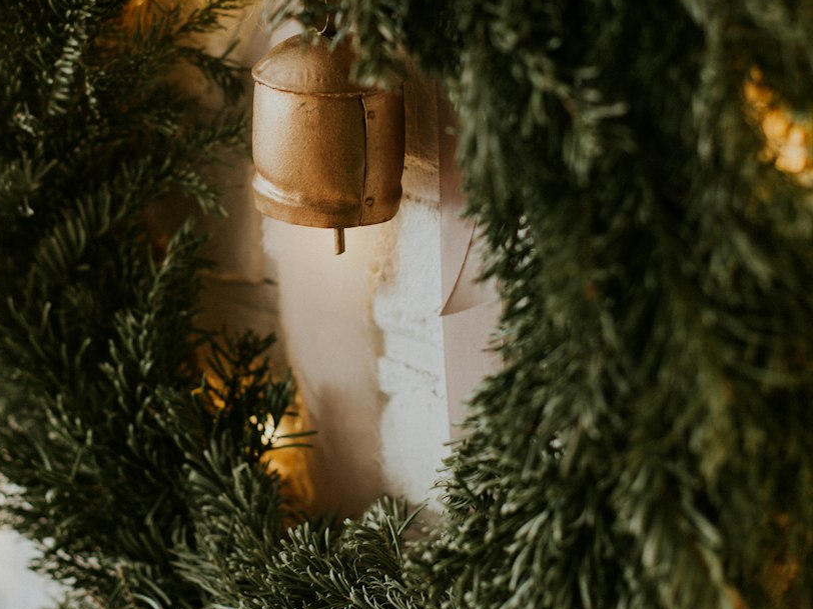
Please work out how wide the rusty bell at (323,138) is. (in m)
Just about 0.057 m.

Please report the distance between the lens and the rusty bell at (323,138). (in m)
0.586 m.

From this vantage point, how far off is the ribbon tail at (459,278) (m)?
Roughly 0.606 m from the viewpoint.

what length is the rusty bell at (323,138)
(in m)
Best guess, 0.080 m.

